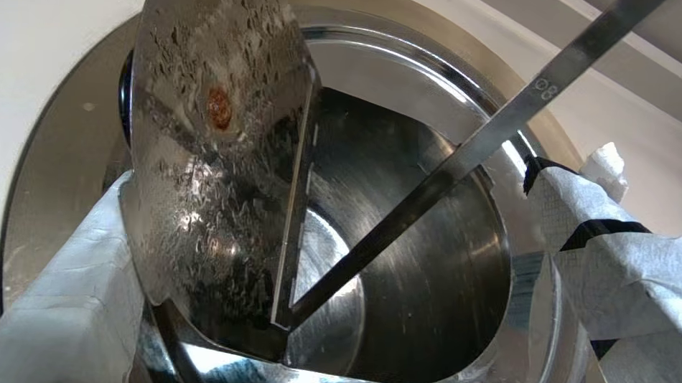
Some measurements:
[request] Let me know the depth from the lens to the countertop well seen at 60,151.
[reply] 6.6 in.
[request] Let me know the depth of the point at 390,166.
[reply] 9.4 in.
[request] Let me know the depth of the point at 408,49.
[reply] 10.2 in.
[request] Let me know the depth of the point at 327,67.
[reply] 9.4 in.
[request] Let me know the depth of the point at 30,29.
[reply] 7.3 in.
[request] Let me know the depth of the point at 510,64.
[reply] 12.2 in.
